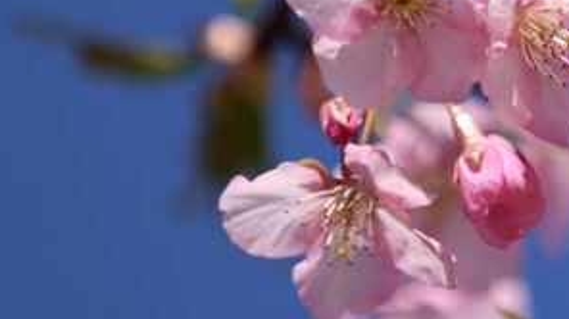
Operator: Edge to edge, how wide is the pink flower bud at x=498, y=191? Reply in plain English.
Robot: 0.4 inches wide.
